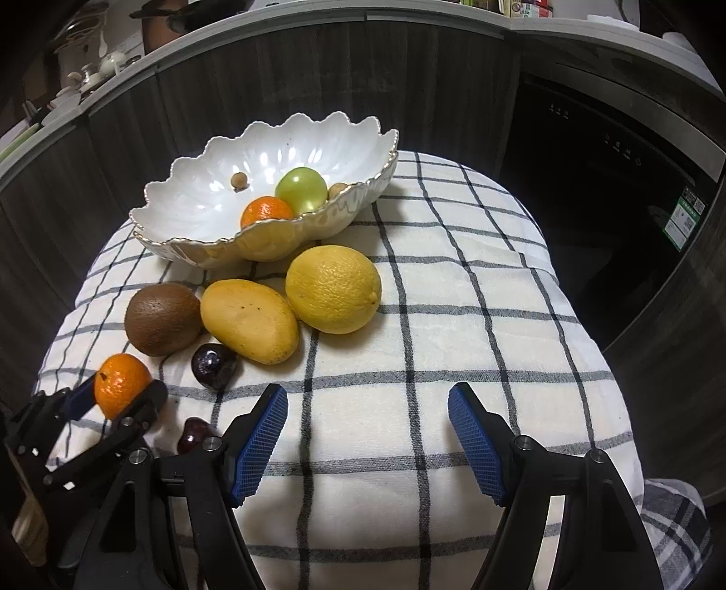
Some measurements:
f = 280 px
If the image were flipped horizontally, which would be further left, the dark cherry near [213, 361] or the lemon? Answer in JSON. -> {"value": "the lemon"}
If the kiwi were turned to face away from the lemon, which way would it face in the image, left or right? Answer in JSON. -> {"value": "left"}
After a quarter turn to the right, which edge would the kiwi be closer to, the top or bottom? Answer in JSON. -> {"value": "top"}
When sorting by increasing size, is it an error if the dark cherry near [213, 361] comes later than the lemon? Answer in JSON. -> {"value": "yes"}
